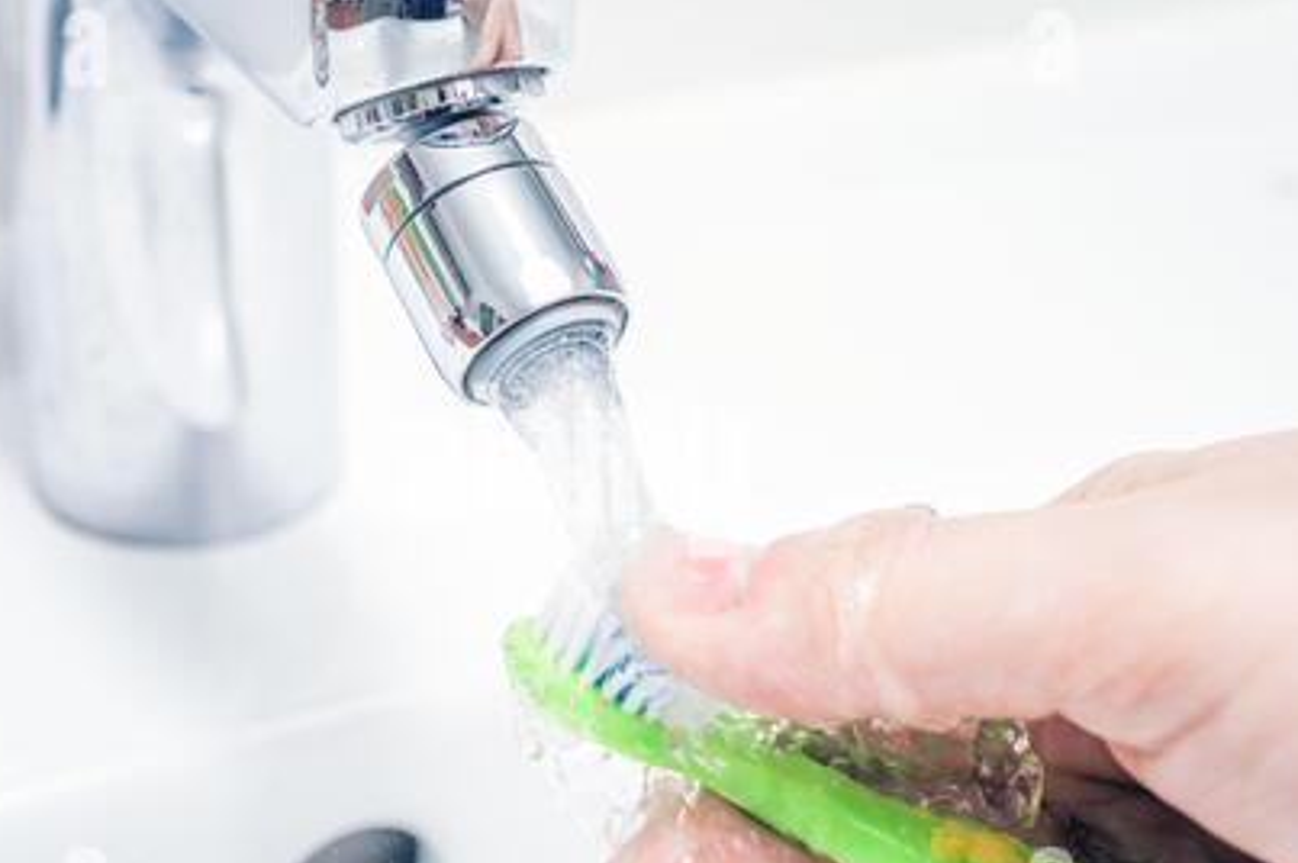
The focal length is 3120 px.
Depth estimate for the toothbrush, please. A rough figure will do.
Answer:
approx. 13 inches
Estimate, in the real 3D scene, the distance from the spot at [842, 426] to the spot at [552, 275]. A rough figure will do.
Answer:
approx. 5 inches
Checking: how far is the white bristles from my camera right now? A rough figure will do.
Answer:
approx. 13 inches
At what distance from the camera does the spot at [349, 82] appear? A rough figure will do.
Answer:
approx. 13 inches
Looking from the camera, how much further away is the spot at [842, 426] than the spot at [1025, 697]? A rough figure will do.
Answer:
approx. 5 inches
